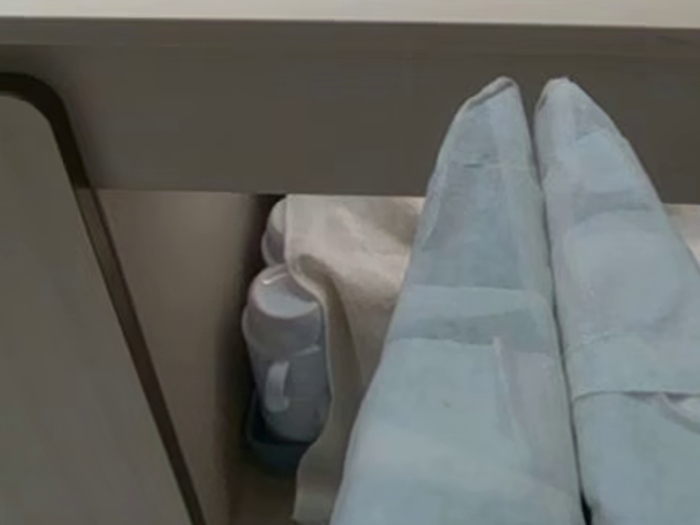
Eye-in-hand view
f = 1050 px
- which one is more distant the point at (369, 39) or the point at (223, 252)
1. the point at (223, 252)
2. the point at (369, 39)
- 1
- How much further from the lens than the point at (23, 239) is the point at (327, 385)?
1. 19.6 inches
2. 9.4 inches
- 2
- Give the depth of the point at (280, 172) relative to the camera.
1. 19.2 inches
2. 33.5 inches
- 1
